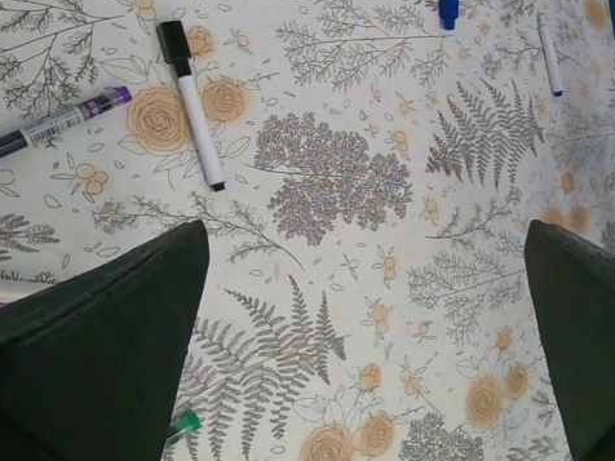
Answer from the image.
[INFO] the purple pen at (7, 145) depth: 0.272 meters
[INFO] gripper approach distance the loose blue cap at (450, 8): 0.323 meters
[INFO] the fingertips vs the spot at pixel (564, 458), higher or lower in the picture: higher
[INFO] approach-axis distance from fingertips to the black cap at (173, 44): 0.182 meters
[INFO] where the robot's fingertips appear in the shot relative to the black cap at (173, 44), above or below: below
